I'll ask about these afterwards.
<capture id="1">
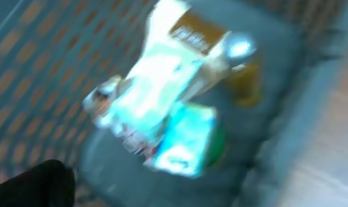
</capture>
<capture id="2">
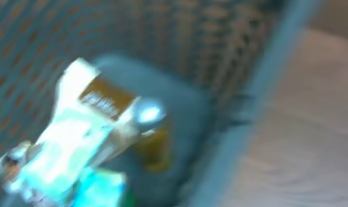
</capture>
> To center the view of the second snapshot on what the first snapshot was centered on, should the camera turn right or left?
left
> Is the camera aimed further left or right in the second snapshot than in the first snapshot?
right
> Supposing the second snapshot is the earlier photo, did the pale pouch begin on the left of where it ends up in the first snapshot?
yes
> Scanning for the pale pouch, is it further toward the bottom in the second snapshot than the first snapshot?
yes
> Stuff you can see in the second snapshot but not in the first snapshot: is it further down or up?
up
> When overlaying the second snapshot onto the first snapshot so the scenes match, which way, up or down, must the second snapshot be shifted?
up
